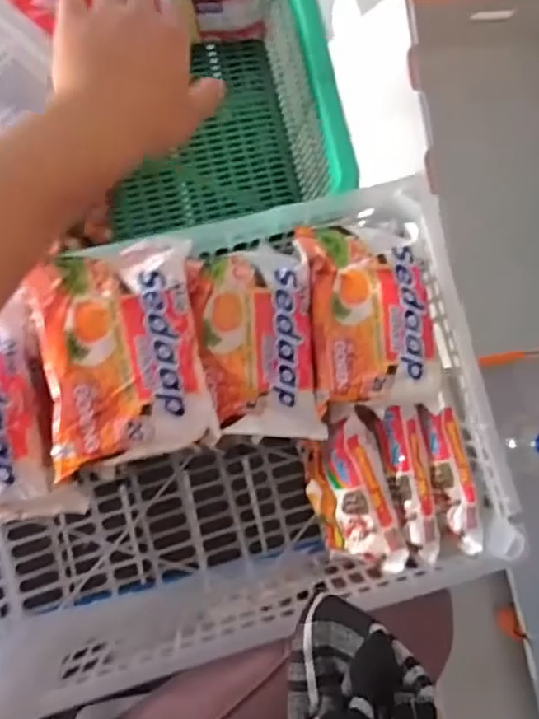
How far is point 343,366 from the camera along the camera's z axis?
1.466ft

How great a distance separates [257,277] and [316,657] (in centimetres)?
25.7

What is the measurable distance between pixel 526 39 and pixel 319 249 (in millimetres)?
643

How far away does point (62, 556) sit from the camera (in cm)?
55.7

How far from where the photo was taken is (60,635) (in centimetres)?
50.6

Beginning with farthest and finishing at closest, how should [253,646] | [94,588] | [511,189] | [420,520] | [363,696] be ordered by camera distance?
[511,189] > [94,588] > [420,520] > [253,646] > [363,696]

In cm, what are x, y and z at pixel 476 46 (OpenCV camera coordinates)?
(30.8, -46.3, 86.6)

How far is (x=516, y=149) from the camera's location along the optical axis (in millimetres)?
916

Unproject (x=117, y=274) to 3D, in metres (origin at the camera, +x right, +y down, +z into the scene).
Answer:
(-0.106, -0.060, 0.431)

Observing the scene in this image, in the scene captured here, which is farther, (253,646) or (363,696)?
(253,646)

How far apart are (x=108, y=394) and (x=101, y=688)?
21.5 cm

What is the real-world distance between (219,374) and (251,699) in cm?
23.4

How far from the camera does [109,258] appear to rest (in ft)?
1.43

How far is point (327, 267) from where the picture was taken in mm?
455

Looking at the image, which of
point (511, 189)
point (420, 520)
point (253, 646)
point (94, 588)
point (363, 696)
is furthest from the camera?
point (511, 189)

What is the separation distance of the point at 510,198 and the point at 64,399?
80.4 cm

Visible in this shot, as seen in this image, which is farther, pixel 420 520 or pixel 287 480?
pixel 287 480

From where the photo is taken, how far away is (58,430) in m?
0.41

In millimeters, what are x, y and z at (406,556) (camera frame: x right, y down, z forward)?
(114, 163, 480)

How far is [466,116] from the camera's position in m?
0.92

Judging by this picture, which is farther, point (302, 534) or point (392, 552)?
point (302, 534)

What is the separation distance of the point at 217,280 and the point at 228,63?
0.30m

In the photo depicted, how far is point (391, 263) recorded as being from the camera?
17.83 inches
